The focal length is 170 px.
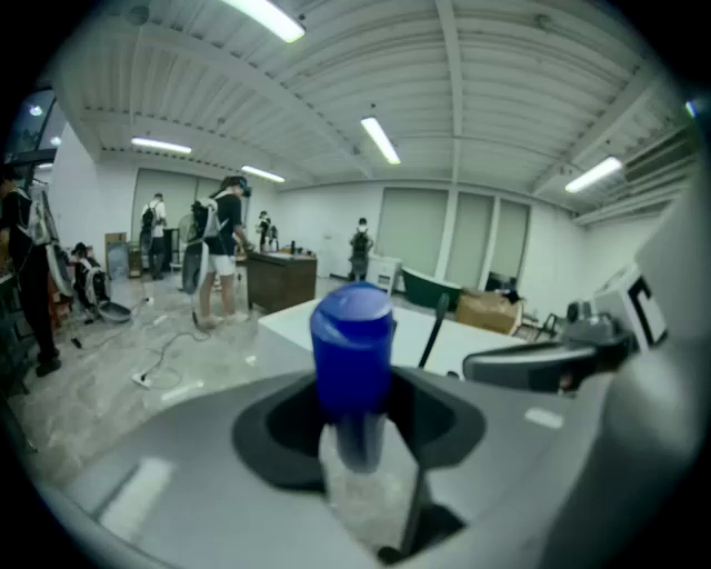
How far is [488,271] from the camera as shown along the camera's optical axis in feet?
9.964

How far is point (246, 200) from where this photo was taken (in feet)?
14.345

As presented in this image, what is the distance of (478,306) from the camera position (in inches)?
81.46

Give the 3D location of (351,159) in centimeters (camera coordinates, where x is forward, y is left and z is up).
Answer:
(282.2, 9.2, 244.6)

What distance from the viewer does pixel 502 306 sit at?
2.040 m

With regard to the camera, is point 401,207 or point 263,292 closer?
point 263,292

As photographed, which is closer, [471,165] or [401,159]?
[471,165]

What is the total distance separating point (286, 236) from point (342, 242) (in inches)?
88.93

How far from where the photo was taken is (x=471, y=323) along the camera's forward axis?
6.623 feet

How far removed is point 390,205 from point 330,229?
179.3 cm

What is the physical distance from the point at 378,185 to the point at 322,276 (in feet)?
9.348

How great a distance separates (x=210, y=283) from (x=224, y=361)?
832 mm

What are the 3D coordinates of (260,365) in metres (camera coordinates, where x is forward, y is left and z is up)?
(0.778, 0.514, -0.433)

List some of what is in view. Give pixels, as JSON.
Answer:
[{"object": "blue cap", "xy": [352, 338]}]

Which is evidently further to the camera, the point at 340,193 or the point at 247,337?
the point at 340,193

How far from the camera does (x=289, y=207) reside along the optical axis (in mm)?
5173

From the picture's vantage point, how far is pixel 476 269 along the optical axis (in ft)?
10.639

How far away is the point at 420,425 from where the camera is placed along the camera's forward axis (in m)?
0.067
